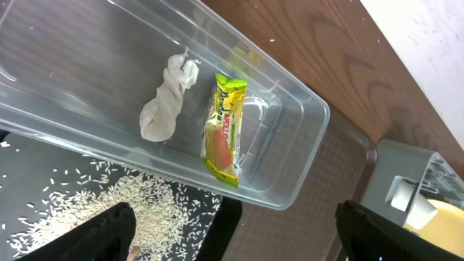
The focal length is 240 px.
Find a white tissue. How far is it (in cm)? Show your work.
Location: (162, 109)
Edges: (149, 140), (187, 53)
Span in pixels = sqrt((187 - 149)**2 + (140 - 53)**2) = 95 px
Physical span ~ 10.3 cm
Distance from the camera = focal length * physical span / span in pixels = 240 * 10.3 / 95 = 26.0 cm
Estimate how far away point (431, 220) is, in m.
0.53
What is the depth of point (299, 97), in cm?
27.1
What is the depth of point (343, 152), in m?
0.46
